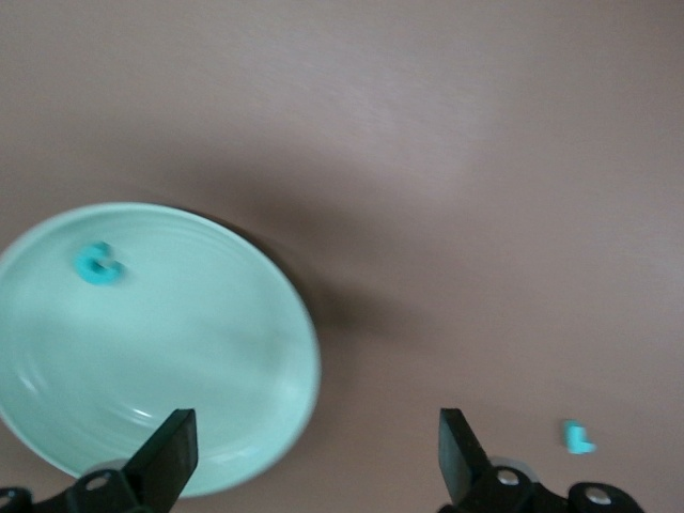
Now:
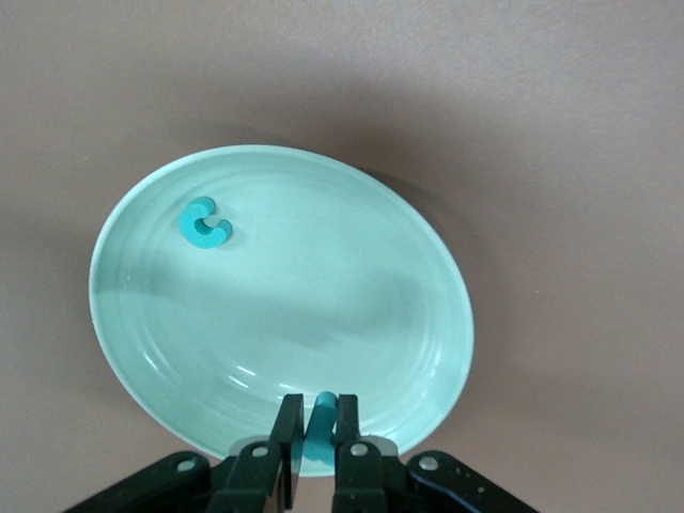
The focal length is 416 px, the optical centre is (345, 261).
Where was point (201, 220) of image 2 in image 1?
[96, 261]
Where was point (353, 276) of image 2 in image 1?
[227, 317]
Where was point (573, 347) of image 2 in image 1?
[405, 385]
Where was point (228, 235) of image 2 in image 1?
[119, 275]
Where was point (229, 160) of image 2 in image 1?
[125, 215]
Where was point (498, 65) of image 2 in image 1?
[343, 166]
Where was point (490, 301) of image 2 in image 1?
[340, 344]
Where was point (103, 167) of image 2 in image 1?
[8, 207]
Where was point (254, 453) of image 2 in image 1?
on the gripper
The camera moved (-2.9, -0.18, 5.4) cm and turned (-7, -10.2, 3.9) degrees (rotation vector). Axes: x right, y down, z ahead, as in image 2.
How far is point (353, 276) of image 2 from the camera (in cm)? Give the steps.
Match in image 1: (227, 317)
Lens distortion: small
Without the rotation = (227, 317) rotated by (7, 10.2, -3.9) degrees = (307, 270)
Shift in x = 307 − 353 = -46 px
Pixels from centre = 307 − 345 = -38 px
Depth = (focal length × move right − pixels from centre × move ahead) / shift = (416 × (-2.9) − (-38) × 5.4) / (-46) = (-1206.4 − (-205.2)) / (-46) = -1001.2 / (-46) = 21.8 cm
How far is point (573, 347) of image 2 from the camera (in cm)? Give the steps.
Match in image 1: (405, 385)
Lens distortion: small
Without the rotation = (405, 385) rotated by (7, 10.2, -3.9) degrees = (487, 329)
Shift in x = 487 − 573 = -86 px
Pixels from centre = 487 − 345 = 142 px
Depth = (focal length × move right − pixels from centre × move ahead) / shift = (416 × (-2.9) − 142 × 5.4) / (-86) = (-1206.4 − 766.8) / (-86) = -1973.2 / (-86) = 22.9 cm
